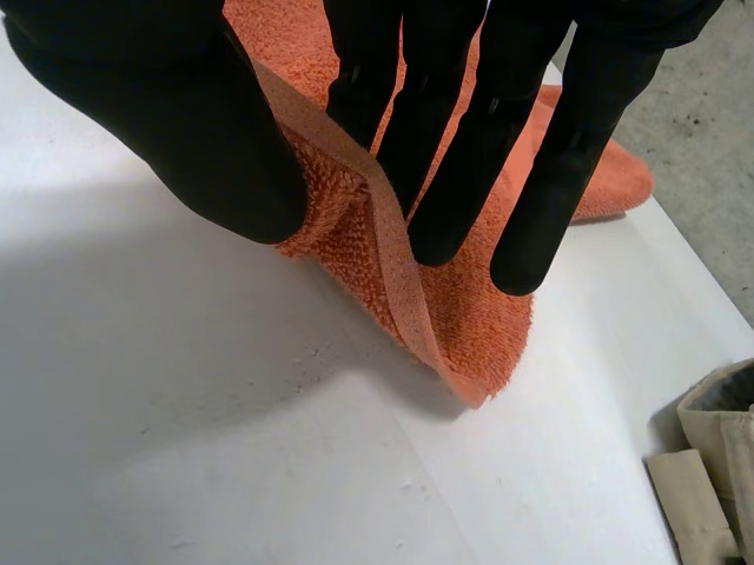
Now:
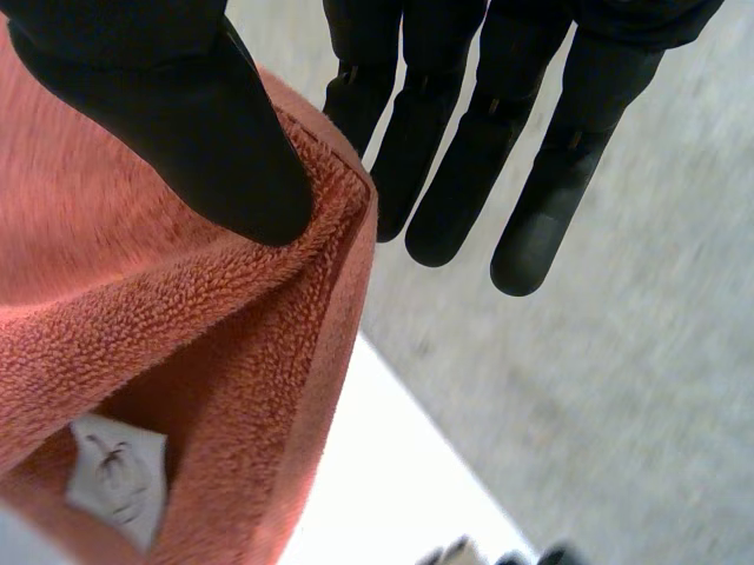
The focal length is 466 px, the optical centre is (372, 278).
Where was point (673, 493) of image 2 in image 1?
out of view
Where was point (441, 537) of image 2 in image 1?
[724, 352]
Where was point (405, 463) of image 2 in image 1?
[668, 257]
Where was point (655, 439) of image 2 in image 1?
out of view
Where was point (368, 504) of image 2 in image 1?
[644, 282]
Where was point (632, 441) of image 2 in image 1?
out of view
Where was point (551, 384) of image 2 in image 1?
out of view
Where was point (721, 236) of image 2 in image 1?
out of view
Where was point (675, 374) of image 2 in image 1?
out of view
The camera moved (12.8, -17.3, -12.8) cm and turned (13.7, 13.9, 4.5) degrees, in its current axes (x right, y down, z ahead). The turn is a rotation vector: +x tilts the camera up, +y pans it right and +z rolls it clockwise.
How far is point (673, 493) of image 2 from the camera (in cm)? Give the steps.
In image 1: out of view, so can't triangulate
Depth ≈ 60.2 cm
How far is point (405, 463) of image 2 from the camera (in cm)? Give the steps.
In image 1: (668, 257)
Lens distortion: small
Corrected for the turn = (668, 257) rotated by (-13.7, -13.9, -4.5) degrees = (532, 349)
Shift in x = 532 − 405 = 127 px
Pixels from centre = 532 − 372 = 160 px
Depth = (focal length × move right − pixels from centre × move ahead) ÷ shift = (466 × 12.8 − 160 × (-12.8)) ÷ 127 = (5964.8 − (-2048)) ÷ 127 = 8012.8 ÷ 127 = 63.1 cm
